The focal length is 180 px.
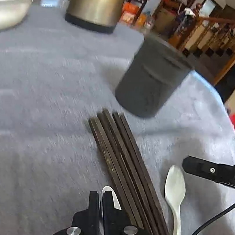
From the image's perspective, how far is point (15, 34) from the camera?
0.30m

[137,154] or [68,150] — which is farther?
[137,154]

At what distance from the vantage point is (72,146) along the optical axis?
183mm

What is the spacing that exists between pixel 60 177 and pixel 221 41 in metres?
3.90

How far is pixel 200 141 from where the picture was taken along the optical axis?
1.037 feet

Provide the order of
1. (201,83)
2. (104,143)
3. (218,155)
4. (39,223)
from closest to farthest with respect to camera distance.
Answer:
(39,223)
(104,143)
(218,155)
(201,83)

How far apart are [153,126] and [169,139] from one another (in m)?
0.03

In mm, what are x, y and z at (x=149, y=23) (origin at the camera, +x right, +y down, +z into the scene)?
(863, -2468, 4093)

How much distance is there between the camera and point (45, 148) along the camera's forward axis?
0.17 meters

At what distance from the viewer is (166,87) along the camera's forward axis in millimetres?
235

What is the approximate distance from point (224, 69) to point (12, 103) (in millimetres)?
2417

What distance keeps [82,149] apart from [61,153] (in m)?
0.02

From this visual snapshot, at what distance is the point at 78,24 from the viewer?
440 mm

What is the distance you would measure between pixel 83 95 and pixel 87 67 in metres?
0.08

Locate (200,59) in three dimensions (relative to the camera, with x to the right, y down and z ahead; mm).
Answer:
(1527, -1121, 2898)

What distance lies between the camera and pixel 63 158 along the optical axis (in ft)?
0.55

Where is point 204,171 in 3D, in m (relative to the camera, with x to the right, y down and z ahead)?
(0.103, 0.058, 0.183)

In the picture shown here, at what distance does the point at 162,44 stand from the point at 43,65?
18.2 cm

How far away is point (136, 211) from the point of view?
0.16 metres

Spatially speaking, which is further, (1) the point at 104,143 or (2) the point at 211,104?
(2) the point at 211,104

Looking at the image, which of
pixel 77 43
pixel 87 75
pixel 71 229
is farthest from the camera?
pixel 77 43

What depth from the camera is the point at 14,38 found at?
0.29 m

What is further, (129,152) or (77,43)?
(77,43)
